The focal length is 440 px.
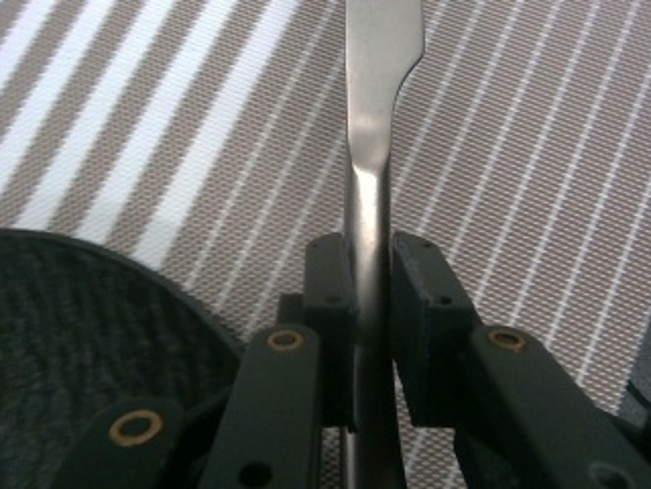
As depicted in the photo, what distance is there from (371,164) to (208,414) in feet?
0.20

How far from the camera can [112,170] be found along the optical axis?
6.26 inches

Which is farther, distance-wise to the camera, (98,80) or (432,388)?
(98,80)

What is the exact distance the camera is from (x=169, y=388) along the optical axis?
12.9cm

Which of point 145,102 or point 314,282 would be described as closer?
point 314,282

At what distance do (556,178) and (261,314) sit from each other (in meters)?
0.11

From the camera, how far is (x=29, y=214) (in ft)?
0.52

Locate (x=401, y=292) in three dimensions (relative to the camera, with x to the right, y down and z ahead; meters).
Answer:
(0.015, 0.009, 0.087)

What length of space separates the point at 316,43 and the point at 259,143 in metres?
0.04

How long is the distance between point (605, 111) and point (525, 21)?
0.142 ft

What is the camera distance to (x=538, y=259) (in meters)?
0.14

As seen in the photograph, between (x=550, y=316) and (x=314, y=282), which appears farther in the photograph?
(x=550, y=316)

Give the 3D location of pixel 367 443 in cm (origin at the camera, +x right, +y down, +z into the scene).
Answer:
(0.8, 3.9, 8.7)

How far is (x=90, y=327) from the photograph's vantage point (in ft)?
0.43

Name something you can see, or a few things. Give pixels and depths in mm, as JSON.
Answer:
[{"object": "metal table knife", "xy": [375, 113], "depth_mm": 99}]

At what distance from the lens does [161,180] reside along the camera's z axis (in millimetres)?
157

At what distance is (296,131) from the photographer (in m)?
0.16

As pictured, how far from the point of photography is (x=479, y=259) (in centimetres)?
14.6
